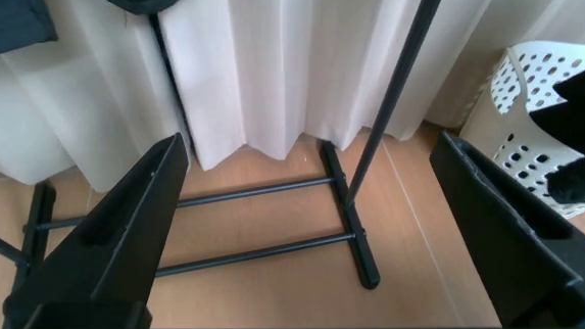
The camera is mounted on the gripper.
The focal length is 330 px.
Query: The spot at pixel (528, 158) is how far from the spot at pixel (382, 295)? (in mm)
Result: I get 407 mm.
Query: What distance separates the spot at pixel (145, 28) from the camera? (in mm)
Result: Estimated at 548 mm.
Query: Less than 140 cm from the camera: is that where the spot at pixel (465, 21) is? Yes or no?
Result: yes
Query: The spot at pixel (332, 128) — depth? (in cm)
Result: 89.6 cm.
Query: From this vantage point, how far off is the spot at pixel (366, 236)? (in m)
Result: The spot at pixel (366, 236) sits about 0.800 m away.
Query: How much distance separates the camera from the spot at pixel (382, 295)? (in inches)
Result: I'd estimate 29.2 in.
